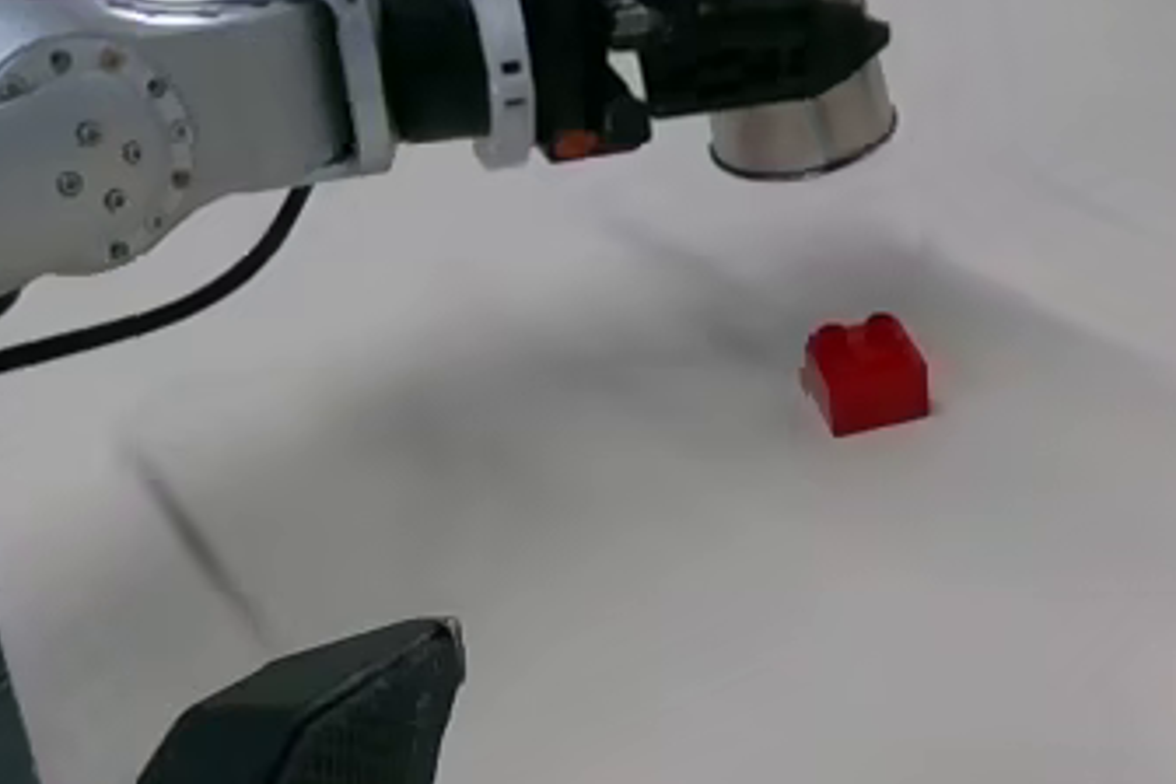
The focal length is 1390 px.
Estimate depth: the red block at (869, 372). 40.6 centimetres
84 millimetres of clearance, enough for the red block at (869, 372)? yes
